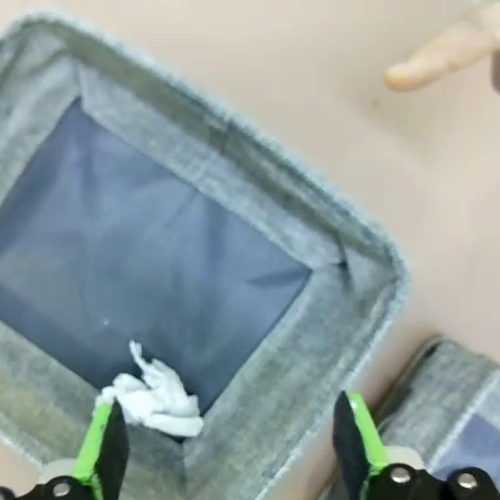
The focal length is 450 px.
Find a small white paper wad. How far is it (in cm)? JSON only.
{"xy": [154, 398], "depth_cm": 29.1}
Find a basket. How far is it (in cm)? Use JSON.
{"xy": [329, 316], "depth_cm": 29.2}
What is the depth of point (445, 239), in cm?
30.6
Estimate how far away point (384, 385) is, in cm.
31.2
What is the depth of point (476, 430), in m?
0.308
